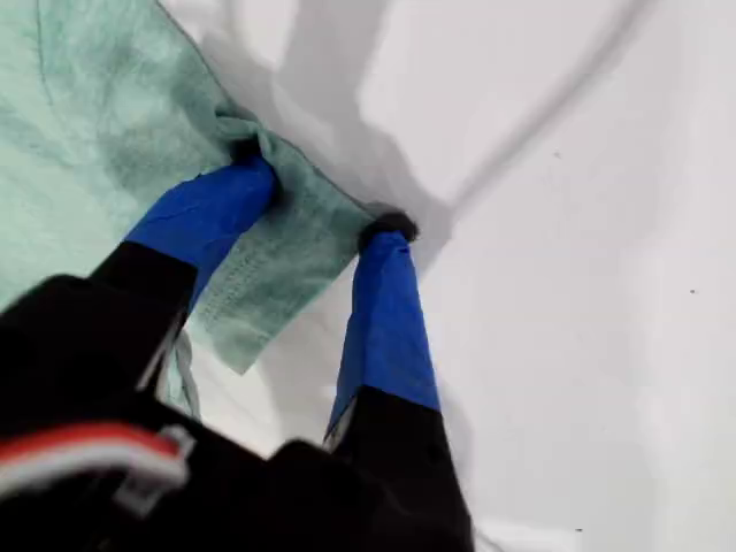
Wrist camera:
From where this photo was taken, how far away is point [458, 77]?
=> About 141 mm.
Check: point [401, 106] nearer than 320 mm to camera?
=> Yes.
distance camera point [404, 130]
=> About 153 mm.
Give me the depth of point [436, 79].
=> About 143 mm.
Depth to point [385, 25], please.
=> About 141 mm.
what is distance of point [409, 119] to the camera
=> About 151 mm.
